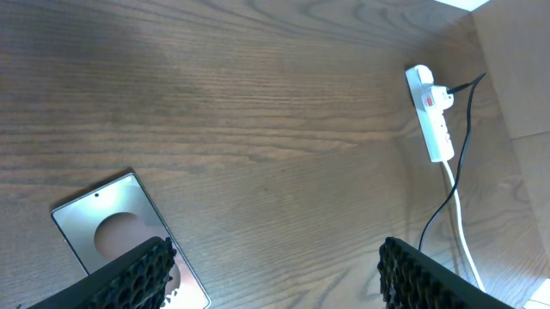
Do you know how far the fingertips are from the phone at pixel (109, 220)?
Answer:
24.5 cm.
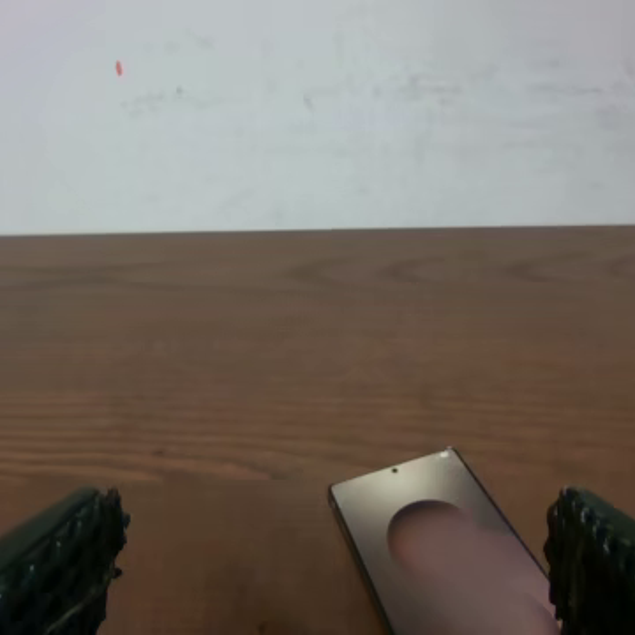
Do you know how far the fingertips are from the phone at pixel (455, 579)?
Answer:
19.5 cm.
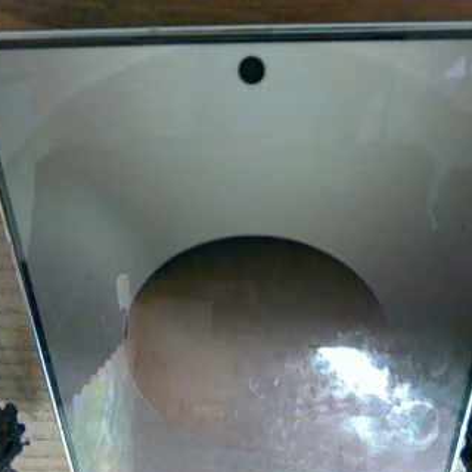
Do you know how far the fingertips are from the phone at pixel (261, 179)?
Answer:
5.1 cm.
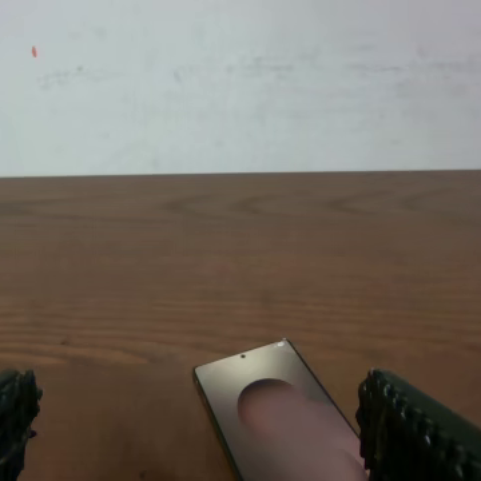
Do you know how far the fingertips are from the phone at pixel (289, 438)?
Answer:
19.5 cm.
